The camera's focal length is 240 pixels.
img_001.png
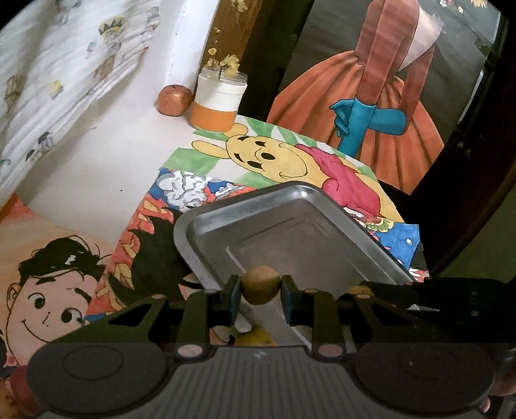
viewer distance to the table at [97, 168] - 23.0 cm
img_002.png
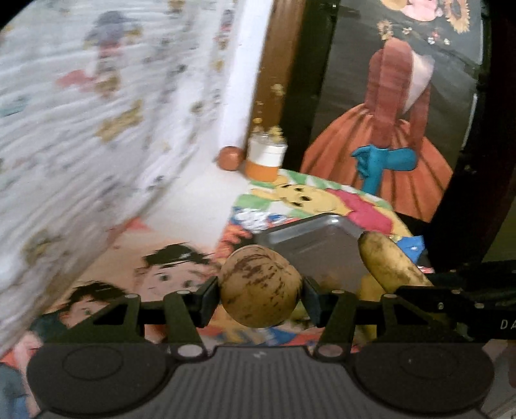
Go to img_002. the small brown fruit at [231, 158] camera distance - 55.5 cm
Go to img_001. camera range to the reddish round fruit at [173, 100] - 36.4 cm
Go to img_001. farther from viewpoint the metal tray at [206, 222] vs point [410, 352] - the metal tray at [206, 222]
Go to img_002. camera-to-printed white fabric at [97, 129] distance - 16.3 cm
